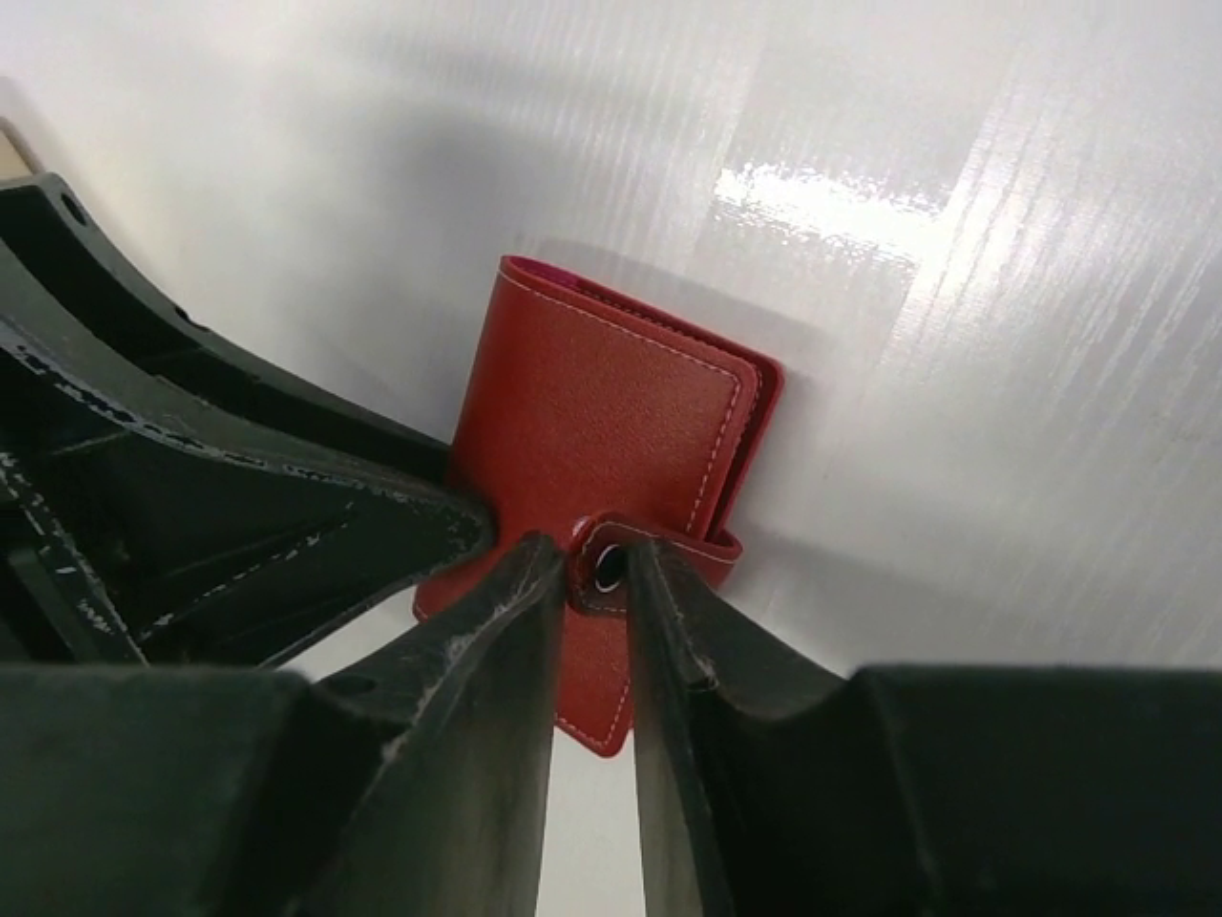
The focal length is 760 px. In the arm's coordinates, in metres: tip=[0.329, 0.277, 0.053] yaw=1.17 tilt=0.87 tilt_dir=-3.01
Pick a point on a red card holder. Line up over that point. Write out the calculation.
Red card holder: at (613, 421)
Spot straight below the gripper: (627, 537)
Gap right in the picture ≈ -0.008 m
Gap up in the picture ≈ 0.022 m
Picture right, in the arm's axes = (cos(yaw), sin(yaw)) = (cos(1.17), sin(1.17)) = (0.390, 0.921)
Picture up, in the arm's axes = (-sin(yaw), cos(yaw)) = (-0.921, 0.390)
Move = gap right × picture right + gap up × picture up = -0.008 × (0.390, 0.921) + 0.022 × (-0.921, 0.390) = (-0.023, 0.001) m
Target = tip + move = (0.329, 0.277) + (-0.023, 0.001) = (0.306, 0.278) m
Distance to move = √((-0.023)² + 0.001²) = 0.023 m
Lined up before moving (within 0.02 m)? 0.023 ≥ 0.02, so no
